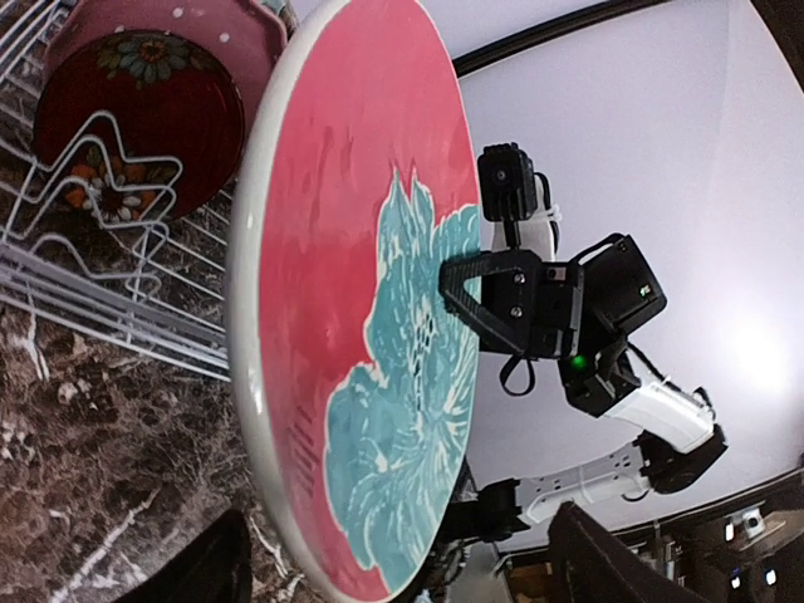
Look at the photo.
Which side of the red floral plate at pixel <173, 103> do I nudge, right or left, so it ends up farther from the middle of the image?
right
Suppose the lens faces south horizontally: is the red floral plate at pixel <173, 103> more to the east or west of the image centre?
east
